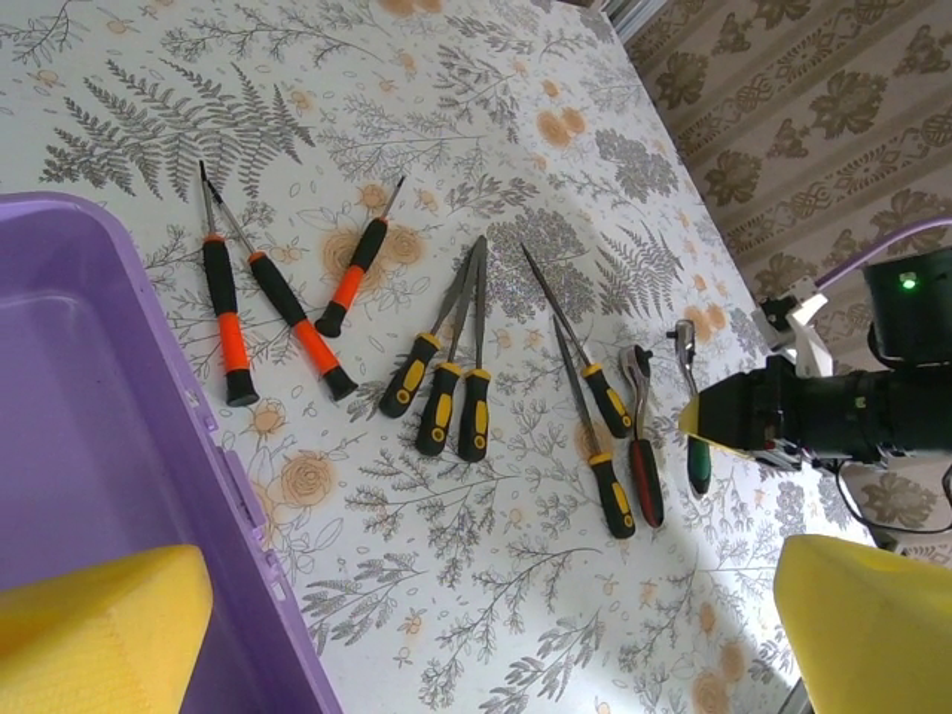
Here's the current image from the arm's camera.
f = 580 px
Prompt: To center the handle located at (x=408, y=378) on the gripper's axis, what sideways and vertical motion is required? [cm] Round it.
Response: 5 to the left, then 9 down

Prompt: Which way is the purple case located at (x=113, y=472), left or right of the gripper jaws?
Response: left

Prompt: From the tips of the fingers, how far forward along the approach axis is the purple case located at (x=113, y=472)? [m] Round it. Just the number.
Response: 0.14

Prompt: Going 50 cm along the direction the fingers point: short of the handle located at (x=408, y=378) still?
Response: No.

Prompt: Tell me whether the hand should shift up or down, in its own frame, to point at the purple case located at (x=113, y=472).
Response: down

